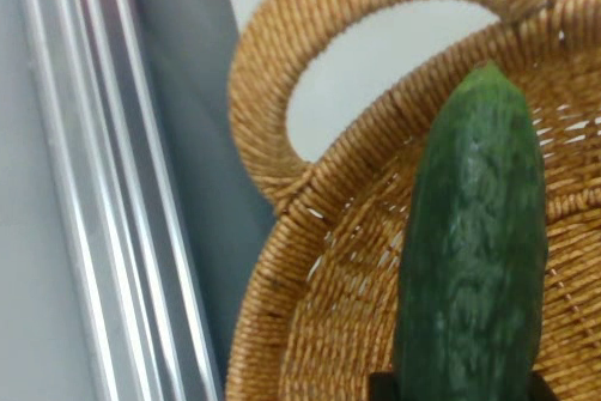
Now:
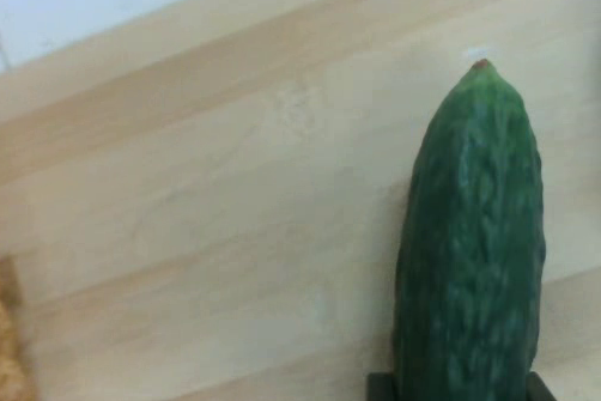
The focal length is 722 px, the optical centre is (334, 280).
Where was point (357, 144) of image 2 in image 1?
out of view
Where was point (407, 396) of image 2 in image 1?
moved
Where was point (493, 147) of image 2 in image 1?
moved
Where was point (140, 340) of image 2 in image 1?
out of view
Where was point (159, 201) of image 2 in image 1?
out of view
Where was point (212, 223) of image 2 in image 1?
out of view
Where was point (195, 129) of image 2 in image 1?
out of view
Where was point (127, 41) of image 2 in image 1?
out of view
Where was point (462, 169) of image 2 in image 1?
moved
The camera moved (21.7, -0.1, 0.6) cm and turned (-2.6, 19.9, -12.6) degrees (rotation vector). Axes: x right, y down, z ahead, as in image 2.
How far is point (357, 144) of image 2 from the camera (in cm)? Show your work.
Match in image 1: out of view, so can't triangulate
Depth ≈ 24.3 cm
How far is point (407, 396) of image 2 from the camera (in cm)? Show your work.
Match in image 1: it moved, so can't triangulate
Depth ≈ 15.9 cm
